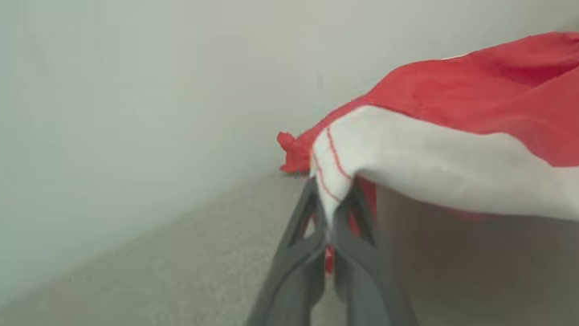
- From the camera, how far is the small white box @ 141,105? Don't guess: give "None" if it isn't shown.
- None
- Locate the pale wall with one point. Don't guess: give "None" if it isn't shown.
- 52,31
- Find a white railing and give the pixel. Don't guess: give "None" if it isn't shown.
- None
